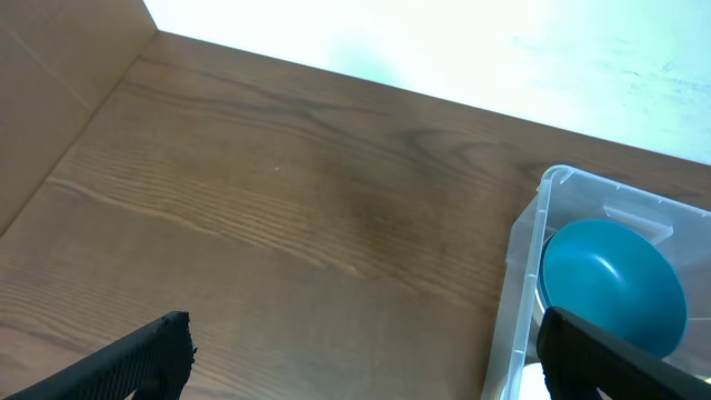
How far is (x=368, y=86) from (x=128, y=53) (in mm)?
435

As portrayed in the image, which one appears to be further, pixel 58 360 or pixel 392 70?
pixel 392 70

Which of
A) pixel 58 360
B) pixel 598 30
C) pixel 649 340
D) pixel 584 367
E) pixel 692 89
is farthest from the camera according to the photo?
pixel 692 89

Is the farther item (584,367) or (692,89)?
(692,89)

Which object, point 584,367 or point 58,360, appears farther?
point 58,360

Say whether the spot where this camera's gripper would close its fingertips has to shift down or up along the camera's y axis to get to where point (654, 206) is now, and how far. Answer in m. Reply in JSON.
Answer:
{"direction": "up", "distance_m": 0.027}

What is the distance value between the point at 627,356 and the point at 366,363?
0.44 meters

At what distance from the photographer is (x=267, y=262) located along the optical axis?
511 millimetres

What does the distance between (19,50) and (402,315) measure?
2.025 ft

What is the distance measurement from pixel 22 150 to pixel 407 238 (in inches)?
22.28

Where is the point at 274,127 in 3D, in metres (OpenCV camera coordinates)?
(-0.140, -0.124, 0.610)

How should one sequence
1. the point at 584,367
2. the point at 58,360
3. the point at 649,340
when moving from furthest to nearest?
the point at 58,360 > the point at 649,340 > the point at 584,367

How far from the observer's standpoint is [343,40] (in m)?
0.60

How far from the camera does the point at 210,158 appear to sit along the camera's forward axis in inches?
22.76

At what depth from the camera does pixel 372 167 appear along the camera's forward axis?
587mm

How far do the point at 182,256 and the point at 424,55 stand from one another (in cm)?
48.2

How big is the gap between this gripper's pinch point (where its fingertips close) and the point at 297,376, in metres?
0.41

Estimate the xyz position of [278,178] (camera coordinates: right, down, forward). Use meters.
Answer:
(-0.125, -0.035, 0.570)

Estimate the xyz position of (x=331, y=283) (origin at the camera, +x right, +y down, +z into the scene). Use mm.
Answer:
(-36, 116, 504)

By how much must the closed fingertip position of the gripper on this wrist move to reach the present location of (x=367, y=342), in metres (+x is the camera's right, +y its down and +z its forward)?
(0.014, 0.153, 0.378)

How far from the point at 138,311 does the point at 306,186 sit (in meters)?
0.29

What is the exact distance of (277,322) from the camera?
47.8 centimetres

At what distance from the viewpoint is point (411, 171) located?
23.15 inches

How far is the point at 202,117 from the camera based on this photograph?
61.1 centimetres

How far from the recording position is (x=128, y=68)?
0.65 m

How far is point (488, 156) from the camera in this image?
0.61 m

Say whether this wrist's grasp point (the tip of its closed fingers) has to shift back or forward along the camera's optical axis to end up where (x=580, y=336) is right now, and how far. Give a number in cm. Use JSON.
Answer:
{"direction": "back", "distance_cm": 2.1}
